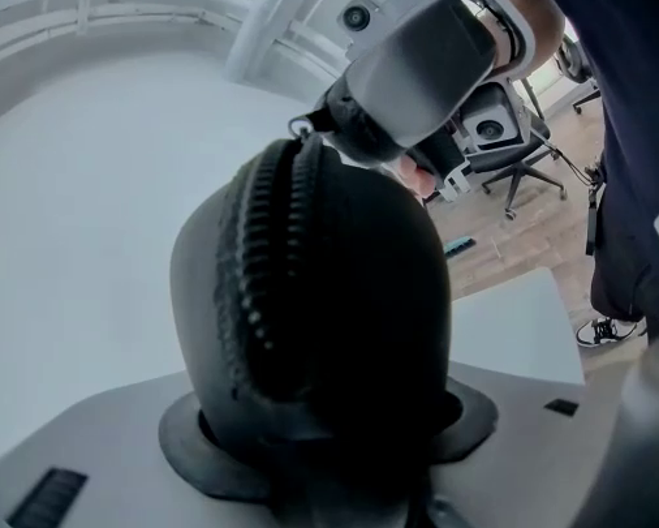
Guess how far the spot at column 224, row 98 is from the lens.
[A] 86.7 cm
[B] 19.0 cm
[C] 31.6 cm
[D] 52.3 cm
A
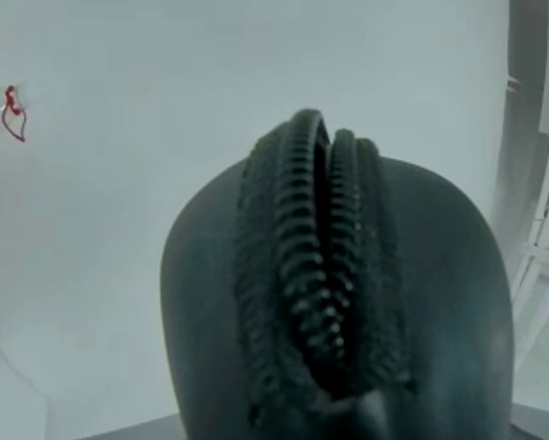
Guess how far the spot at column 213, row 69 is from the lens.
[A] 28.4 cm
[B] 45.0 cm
B
